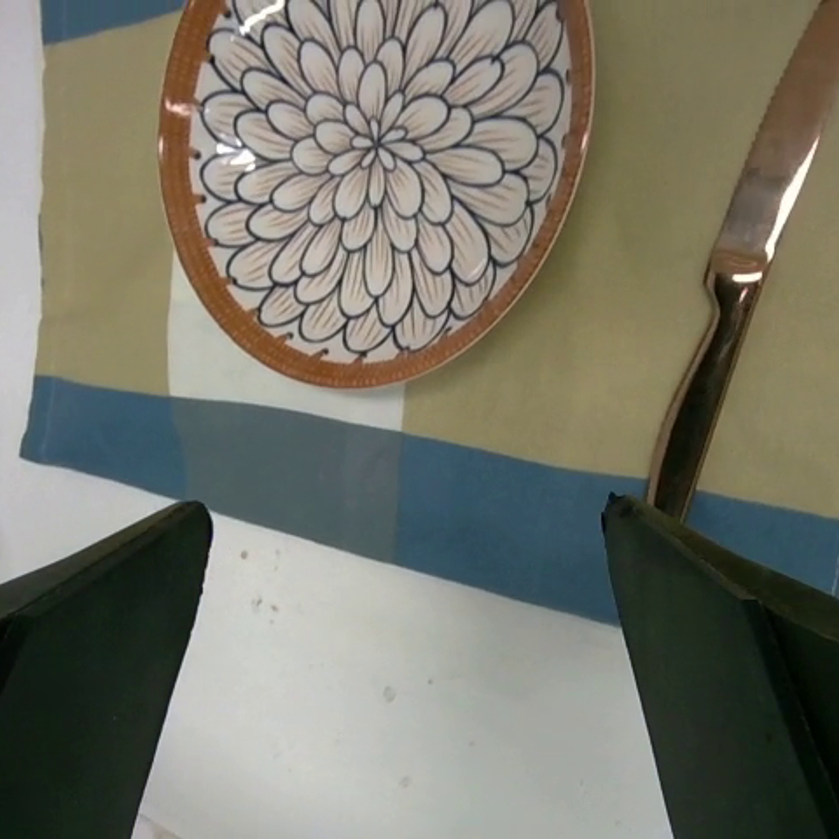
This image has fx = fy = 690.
would 200 mm of forward travel leave the gripper short of the copper-coloured metal knife
(Y/N)
Answer:
N
From the wrist camera, does the copper-coloured metal knife show up left or right of the gripper?
Answer:
Should be right.
